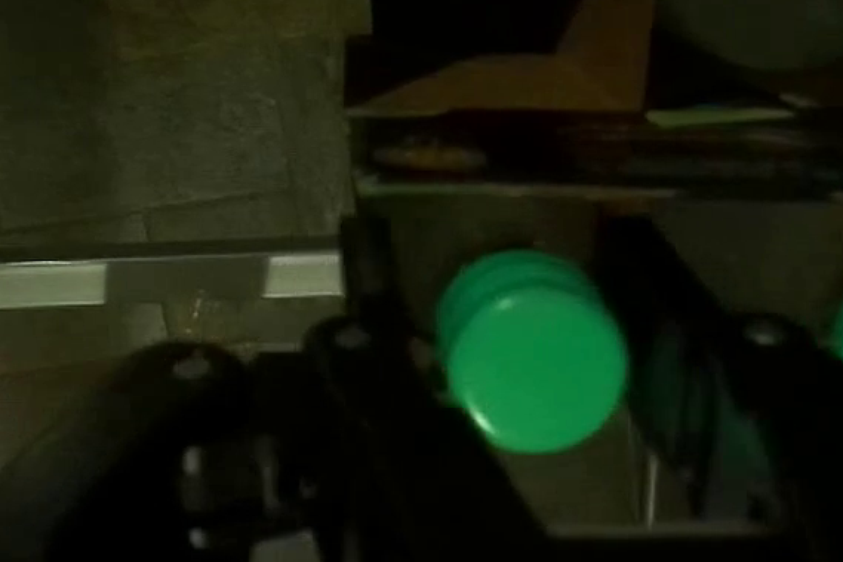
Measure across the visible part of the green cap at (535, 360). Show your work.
Physical span ≈ 2.9 cm
Edge pixels: (474, 261), (583, 437)
Apparent span = √((583 - 474)² + (437 - 261)²) = 207 px
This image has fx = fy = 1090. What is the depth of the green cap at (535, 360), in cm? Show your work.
Distance = focal length · physical span / apparent span = 1090 · 2.9 / 207 = 15.3 cm
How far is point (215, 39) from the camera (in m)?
1.06
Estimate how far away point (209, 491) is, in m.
0.12
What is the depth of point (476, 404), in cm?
15.1
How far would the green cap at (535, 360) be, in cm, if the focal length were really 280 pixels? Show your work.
Distance = focal length · physical span / apparent span = 280 · 2.9 / 207 = 3.9 cm
